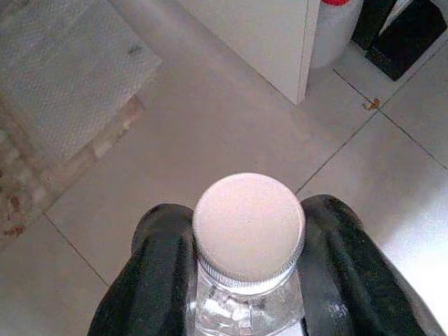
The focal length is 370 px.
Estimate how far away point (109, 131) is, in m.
0.742
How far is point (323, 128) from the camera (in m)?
0.660
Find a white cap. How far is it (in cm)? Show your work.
Location: (249, 218)
Opposite edges: (249, 173), (249, 293)
Size in pixels = 293 - 173 = 120 px
Physical size ~ 3.0 cm
Distance = focal length * physical size / size in pixels = 370 * 3.0 / 120 = 9.2 cm
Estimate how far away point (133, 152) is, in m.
0.731
